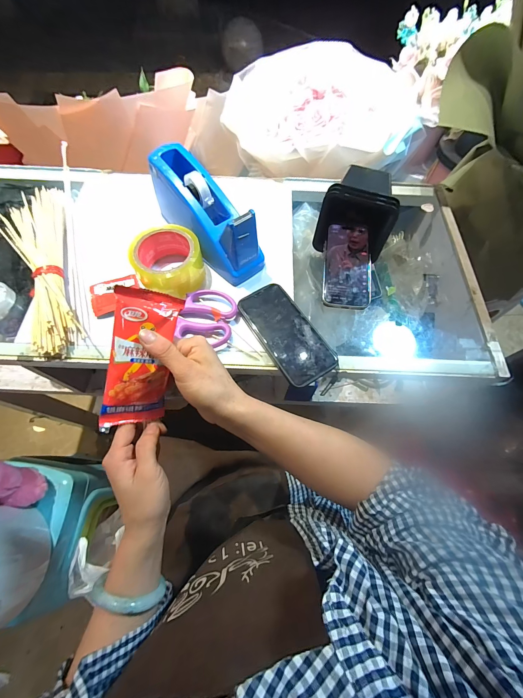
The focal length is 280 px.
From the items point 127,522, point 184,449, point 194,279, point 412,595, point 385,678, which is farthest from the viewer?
point 184,449

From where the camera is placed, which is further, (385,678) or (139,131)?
(139,131)

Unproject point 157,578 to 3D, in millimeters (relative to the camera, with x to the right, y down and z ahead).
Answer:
(-110, 241, 295)

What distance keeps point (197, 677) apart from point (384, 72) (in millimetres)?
1254

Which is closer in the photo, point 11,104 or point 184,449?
point 184,449

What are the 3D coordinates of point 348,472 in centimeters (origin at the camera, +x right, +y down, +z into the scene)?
(8.9, 12.6, 28.5)

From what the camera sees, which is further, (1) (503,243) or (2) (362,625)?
(1) (503,243)

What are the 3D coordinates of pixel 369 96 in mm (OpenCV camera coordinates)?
(281, -659, 729)

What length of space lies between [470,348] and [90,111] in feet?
2.910

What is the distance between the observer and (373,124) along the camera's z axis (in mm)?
662

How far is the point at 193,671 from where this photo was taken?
0.193 metres

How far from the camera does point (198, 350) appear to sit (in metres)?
0.279

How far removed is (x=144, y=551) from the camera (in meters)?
0.275

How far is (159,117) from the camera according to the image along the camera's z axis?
0.718m

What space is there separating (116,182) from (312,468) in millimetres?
642

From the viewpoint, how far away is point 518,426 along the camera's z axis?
0.779m

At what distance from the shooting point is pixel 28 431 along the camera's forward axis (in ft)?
3.382

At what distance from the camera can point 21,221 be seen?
18.68 inches

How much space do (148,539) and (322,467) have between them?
7.32 inches

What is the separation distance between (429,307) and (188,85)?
2.682 feet

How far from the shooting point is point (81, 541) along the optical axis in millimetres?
626

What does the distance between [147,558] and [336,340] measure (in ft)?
1.250

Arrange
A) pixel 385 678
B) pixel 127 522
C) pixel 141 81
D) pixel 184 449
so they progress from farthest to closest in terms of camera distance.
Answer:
1. pixel 141 81
2. pixel 184 449
3. pixel 127 522
4. pixel 385 678
